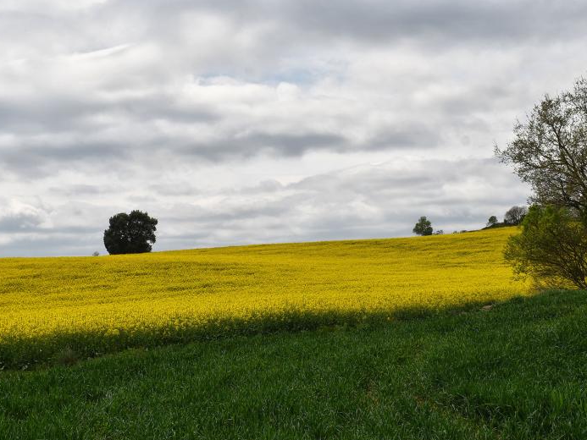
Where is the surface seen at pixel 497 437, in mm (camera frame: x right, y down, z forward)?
(2370, 2528, 6219)

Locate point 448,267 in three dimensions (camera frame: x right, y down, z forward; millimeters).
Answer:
(12448, 3861, 42923)

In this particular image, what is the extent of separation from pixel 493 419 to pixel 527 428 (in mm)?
450

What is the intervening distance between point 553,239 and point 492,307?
1166cm

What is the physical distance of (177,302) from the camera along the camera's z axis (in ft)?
75.9

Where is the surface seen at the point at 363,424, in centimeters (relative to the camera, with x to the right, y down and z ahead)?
(85, 249, 646)

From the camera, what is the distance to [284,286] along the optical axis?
99.0 ft

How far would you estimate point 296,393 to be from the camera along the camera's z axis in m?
7.85

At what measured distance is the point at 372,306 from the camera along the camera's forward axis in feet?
67.6

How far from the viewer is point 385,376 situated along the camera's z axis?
29.2 ft

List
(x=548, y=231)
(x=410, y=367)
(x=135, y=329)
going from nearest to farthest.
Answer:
1. (x=410, y=367)
2. (x=135, y=329)
3. (x=548, y=231)

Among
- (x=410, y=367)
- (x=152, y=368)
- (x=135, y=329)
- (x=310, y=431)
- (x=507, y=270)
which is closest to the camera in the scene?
(x=310, y=431)

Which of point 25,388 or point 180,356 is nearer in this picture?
point 25,388

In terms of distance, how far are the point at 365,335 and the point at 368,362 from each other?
14.8 ft

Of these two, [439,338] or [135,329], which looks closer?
[439,338]

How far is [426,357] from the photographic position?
974 centimetres

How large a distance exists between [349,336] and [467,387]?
7062mm

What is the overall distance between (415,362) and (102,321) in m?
11.3

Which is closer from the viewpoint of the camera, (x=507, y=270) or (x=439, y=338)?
(x=439, y=338)

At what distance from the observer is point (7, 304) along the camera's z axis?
25.9 meters

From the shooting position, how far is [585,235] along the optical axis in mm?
28031

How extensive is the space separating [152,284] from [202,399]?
80.1ft

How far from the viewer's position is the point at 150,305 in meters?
21.8
